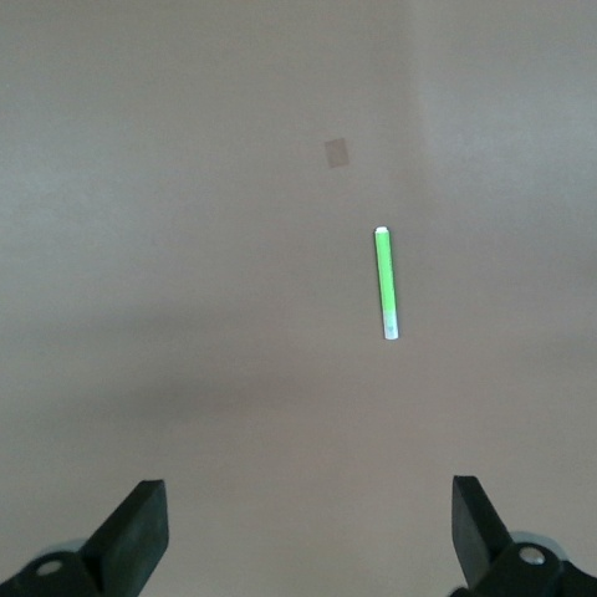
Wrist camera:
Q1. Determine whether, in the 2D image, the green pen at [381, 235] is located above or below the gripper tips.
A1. above

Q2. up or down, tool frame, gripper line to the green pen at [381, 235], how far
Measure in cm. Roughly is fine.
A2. up 11 centimetres

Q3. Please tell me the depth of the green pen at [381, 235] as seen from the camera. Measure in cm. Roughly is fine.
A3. 56 centimetres

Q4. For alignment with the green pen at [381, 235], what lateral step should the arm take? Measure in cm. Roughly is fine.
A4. right 5 centimetres

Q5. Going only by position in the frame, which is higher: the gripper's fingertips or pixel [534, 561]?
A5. the gripper's fingertips

